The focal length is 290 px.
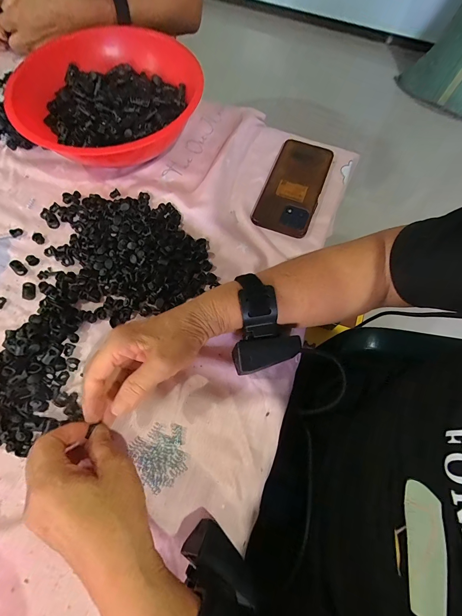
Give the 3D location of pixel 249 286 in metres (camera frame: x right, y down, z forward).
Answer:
(0.019, -0.022, 0.293)

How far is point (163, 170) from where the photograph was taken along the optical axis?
421 mm

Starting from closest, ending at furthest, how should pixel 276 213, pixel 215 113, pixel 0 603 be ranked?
pixel 0 603
pixel 276 213
pixel 215 113

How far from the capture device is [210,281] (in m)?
0.360

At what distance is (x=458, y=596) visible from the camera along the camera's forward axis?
176 millimetres

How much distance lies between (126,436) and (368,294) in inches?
11.58

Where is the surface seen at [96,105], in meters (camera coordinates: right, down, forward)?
(-0.186, -0.280, 0.401)

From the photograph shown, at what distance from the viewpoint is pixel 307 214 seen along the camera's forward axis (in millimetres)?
393

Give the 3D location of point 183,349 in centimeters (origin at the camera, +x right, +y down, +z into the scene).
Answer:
(-4.1, 3.6, 25.5)

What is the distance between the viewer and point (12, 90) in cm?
35.9

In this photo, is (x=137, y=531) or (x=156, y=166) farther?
(x=156, y=166)

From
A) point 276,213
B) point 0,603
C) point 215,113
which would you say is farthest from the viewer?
point 215,113

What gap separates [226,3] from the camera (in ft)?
5.240

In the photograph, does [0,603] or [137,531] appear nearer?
[137,531]

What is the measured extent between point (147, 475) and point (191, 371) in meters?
0.108

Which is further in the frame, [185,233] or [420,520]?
[185,233]

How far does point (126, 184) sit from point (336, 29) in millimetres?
1927

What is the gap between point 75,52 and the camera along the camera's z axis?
428 mm

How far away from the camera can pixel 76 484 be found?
0.211m

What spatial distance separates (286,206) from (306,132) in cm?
158.3

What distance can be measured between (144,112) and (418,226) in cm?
37.9

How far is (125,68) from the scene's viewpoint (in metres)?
0.439

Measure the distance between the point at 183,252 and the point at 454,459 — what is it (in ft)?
1.053
